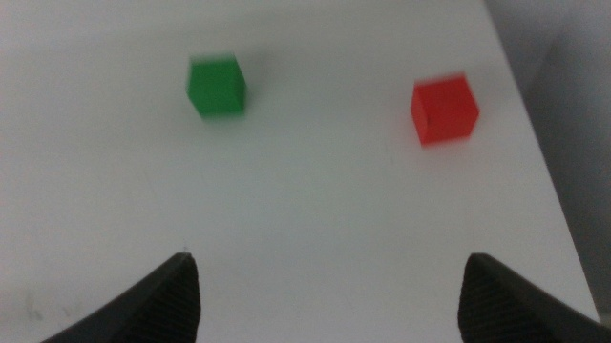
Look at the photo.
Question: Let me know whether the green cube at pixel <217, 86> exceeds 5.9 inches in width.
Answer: No.

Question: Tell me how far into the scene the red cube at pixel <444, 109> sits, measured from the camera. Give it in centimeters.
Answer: 42.8 centimeters.

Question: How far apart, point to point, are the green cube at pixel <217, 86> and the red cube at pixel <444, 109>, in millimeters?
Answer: 245 millimeters.

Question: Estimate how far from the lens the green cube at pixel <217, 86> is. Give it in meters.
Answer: 0.484 meters.

